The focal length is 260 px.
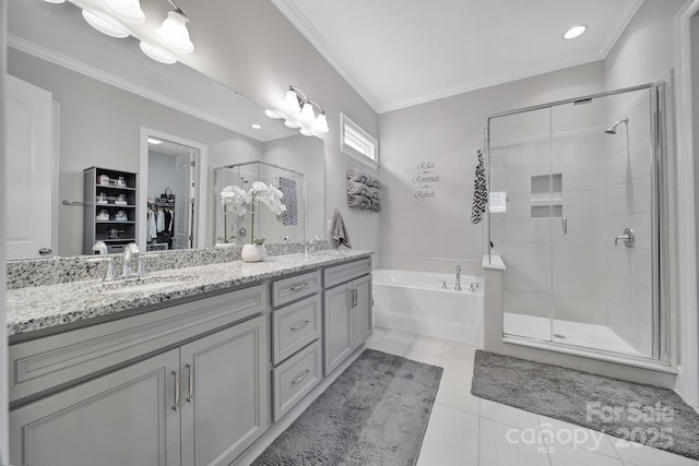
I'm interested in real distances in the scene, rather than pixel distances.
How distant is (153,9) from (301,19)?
125 cm

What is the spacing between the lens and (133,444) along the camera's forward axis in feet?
2.56

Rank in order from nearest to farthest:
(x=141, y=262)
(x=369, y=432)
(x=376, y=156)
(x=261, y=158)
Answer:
(x=141, y=262), (x=369, y=432), (x=261, y=158), (x=376, y=156)

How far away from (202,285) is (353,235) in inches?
85.4

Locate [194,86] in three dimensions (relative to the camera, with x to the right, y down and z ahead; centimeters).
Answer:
(-88, -83, 146)

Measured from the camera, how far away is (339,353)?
5.98 ft

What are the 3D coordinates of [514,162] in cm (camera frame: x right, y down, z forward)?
(187, -80, 290)

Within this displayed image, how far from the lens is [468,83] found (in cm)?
309

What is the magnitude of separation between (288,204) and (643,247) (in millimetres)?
2778

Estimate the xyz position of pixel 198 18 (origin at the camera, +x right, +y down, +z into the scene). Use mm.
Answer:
(-861, -1224, 1464)

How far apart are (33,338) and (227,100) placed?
151cm

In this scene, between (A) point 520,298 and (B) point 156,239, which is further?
(A) point 520,298

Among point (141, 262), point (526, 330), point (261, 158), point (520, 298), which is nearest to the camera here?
point (141, 262)

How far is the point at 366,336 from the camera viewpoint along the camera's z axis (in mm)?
2221

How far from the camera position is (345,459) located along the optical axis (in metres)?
1.20

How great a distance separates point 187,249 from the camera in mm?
1416

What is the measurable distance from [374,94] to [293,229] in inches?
88.3

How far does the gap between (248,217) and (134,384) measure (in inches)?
44.7

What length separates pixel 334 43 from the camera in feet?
8.00

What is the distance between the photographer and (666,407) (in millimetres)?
1504

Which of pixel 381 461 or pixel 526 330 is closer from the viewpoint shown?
pixel 381 461

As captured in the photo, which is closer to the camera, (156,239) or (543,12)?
(156,239)

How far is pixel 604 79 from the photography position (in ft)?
8.49
